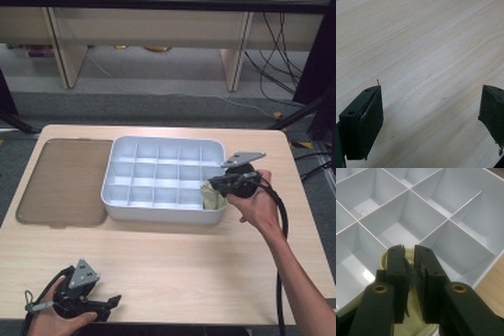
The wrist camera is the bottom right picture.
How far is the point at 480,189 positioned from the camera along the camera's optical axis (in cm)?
24.6

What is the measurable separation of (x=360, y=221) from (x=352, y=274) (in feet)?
0.217

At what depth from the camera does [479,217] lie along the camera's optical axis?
10.52 inches

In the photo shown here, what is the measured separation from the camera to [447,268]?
0.778ft

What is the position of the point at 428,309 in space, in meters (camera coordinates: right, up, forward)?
(0.003, -0.024, 0.078)

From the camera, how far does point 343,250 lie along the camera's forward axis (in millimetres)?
193

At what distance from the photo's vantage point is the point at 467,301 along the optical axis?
6.5 centimetres

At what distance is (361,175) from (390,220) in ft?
0.233

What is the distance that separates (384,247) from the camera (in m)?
0.170

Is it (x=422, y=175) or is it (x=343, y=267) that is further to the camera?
(x=422, y=175)

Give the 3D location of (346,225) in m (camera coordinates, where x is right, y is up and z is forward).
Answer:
(-0.092, 0.033, 0.211)

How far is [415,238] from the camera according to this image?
0.250m

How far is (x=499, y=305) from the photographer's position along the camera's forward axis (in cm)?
23.3

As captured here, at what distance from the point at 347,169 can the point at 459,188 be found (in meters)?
0.176

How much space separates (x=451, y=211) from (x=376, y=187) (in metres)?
0.123

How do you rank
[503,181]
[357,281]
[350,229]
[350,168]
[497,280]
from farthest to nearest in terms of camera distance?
[350,168] → [497,280] → [503,181] → [357,281] → [350,229]

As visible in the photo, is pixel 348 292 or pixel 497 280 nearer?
pixel 348 292

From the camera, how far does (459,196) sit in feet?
0.890

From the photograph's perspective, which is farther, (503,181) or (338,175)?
(338,175)

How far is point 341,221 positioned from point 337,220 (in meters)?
0.014

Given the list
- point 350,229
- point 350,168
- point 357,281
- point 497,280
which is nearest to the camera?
point 350,229

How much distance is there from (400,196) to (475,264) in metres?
0.119

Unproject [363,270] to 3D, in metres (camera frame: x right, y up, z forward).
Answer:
(-0.068, -0.023, 0.210)
